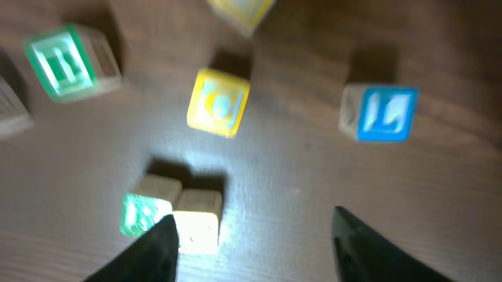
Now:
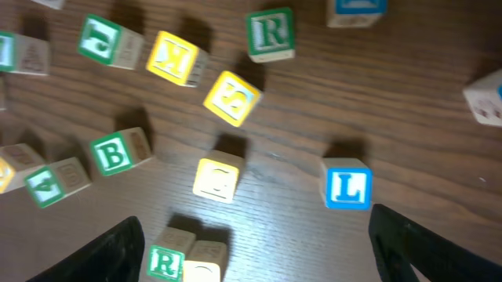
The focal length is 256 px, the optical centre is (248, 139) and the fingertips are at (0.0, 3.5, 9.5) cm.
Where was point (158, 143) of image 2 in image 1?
[130, 60]
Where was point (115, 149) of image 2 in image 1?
[66, 56]
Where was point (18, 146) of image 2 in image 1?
out of view
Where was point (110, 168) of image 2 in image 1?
[62, 91]
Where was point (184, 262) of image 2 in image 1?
[172, 213]
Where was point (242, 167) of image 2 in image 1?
[248, 93]
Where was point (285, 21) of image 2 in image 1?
out of view
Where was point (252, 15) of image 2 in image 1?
out of view
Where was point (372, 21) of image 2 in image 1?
out of view
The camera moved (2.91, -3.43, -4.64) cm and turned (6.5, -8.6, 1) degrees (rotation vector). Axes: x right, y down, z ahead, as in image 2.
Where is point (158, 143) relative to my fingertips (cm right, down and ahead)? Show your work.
Same point in image 1: (130, 60)
Lens distortion: small
Without the rotation = (130, 60) rotated by (-6.5, 8.6, -1) degrees = (175, 96)
Parallax in y = 96 − 143 = -47 px
Pixels from centre = 96 − 139 = -43 px
Depth = (focal length × move down − pixels from centre × move ahead) / parallax = (256 × (-3.43) − (-43) × (-4.64)) / (-47) = (-878.08 − 199.52) / (-47) = -1077.6 / (-47) = 22.9 cm
Right of the camera = (x − centre x) × depth / focal length = (158 − 248) × 22.9 / 256 = -8.1 cm
Down from the camera = (y − centre y) × depth / focal length = (143 − 139) × 22.9 / 256 = 0.4 cm
From the fingertips = (right, down, depth) − fingertips = (-8.1, 0.4, 22.9) − (0.0, 3.5, 9.5) = (-8.1, -3.1, 13.4) cm
Between the fingers? no
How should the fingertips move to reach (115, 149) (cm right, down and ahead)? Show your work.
Same point in image 1: (66, 56)
Lens distortion: small
Without the rotation = (66, 56) rotated by (-6.5, 8.6, -1) degrees = (122, 95)
Parallax in y = 95 − 149 = -54 px
Pixels from centre = 95 − 139 = -44 px
Depth = (focal length × move down − pixels from centre × move ahead) / parallax = (256 × (-3.43) − (-44) × (-4.64)) / (-54) = (-878.08 − 204.16) / (-54) = -1082.24 / (-54) = 20.0 cm
Right of the camera = (x − centre x) × depth / focal length = (115 − 248) × 20.0 / 256 = -10.4 cm
Down from the camera = (y − centre y) × depth / focal length = (149 − 139) × 20.0 / 256 = 0.8 cm
From the fingertips = (right, down, depth) − fingertips = (-10.4, 0.8, 20.0) − (0.0, 3.5, 9.5) = (-10.4, -2.7, 10.5) cm
Between the fingers? no
